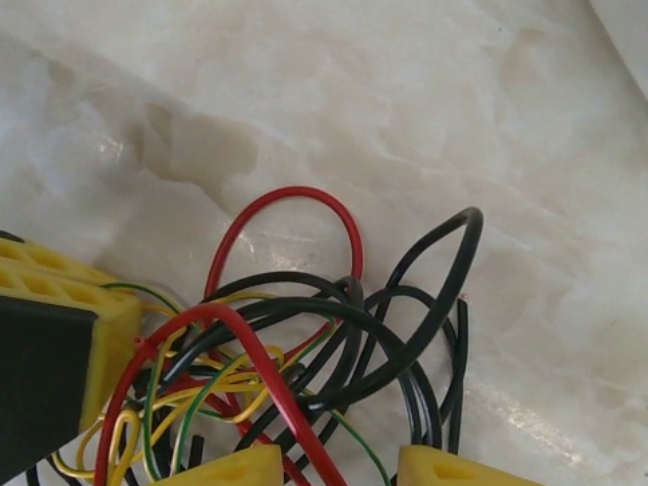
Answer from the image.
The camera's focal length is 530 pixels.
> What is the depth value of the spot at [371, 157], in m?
The spot at [371, 157] has a depth from the camera of 0.169 metres.
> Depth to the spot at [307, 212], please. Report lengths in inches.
The distance between the lens and the spot at [307, 212] is 6.7 inches.
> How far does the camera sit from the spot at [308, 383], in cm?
The z-distance from the camera to the spot at [308, 383] is 16.4 centimetres.
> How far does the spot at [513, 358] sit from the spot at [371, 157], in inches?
The distance from the spot at [371, 157] to the spot at [513, 358] is 3.1 inches.
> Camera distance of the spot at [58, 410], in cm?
From where the picture was taken, the spot at [58, 410] is about 12.7 centimetres away.
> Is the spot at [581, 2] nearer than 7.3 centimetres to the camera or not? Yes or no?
no
